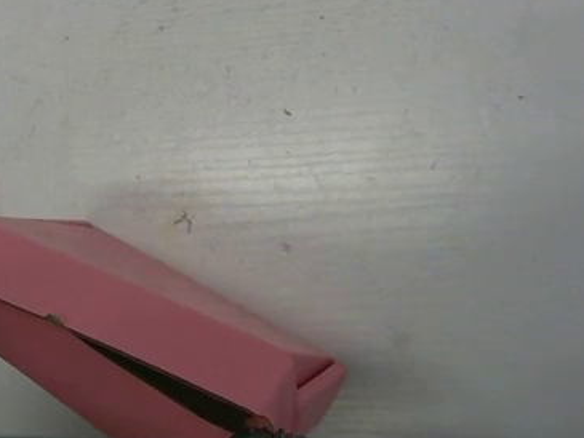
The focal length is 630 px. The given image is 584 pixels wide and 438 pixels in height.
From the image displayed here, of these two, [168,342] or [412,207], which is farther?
[412,207]

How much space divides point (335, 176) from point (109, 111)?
0.103 m

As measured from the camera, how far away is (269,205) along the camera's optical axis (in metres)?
0.239

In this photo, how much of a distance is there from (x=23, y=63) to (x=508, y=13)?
0.683ft

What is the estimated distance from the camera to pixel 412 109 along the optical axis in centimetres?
22.5

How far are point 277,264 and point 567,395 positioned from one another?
10.5 cm

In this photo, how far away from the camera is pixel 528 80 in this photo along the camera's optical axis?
214 mm

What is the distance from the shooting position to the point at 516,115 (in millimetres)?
215

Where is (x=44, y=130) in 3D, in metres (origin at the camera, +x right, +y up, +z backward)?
(-0.110, 0.039, -0.274)

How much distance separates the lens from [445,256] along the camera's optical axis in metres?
0.219

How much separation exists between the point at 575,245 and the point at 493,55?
0.070 meters

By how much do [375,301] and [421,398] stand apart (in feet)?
0.117

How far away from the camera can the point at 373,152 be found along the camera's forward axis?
0.229 metres

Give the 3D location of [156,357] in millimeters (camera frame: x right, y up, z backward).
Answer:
(-35, -36, -164)

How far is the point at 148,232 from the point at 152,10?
95 mm

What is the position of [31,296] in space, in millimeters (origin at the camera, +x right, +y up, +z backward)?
(-72, -21, -172)

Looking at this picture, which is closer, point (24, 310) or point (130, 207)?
point (24, 310)

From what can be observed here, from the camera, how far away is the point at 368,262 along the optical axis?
0.743 feet

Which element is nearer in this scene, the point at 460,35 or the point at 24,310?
the point at 24,310

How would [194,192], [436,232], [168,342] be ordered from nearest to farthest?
[168,342]
[436,232]
[194,192]

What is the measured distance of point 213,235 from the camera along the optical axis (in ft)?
0.805

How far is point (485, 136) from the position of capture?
0.713ft

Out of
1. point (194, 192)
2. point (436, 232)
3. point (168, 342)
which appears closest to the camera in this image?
point (168, 342)
